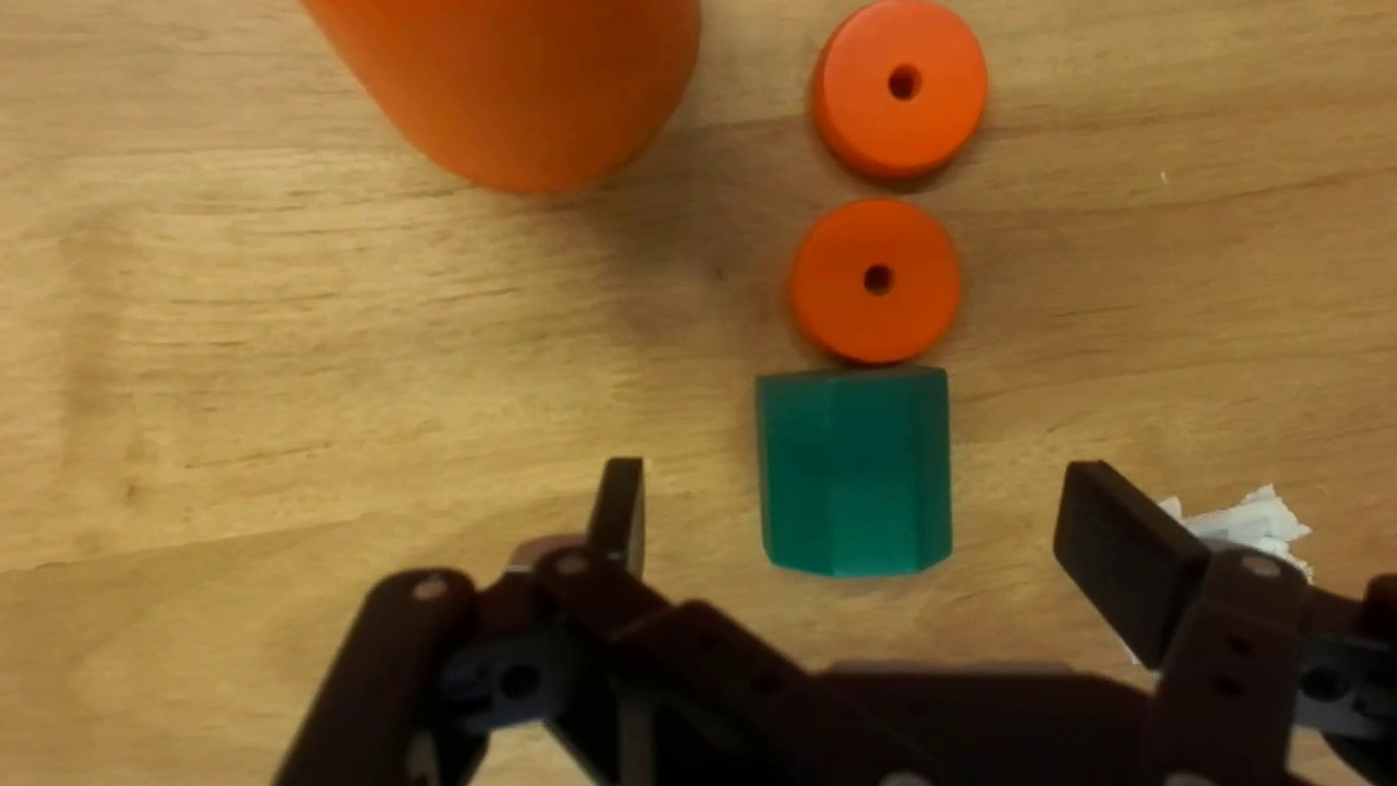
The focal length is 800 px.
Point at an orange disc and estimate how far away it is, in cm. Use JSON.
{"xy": [899, 72], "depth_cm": 17.1}
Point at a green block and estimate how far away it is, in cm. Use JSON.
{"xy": [851, 424], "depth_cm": 14.8}
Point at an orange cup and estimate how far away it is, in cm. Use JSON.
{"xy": [526, 88], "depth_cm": 12.7}
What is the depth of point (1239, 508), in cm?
18.9
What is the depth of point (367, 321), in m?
0.180
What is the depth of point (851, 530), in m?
0.151
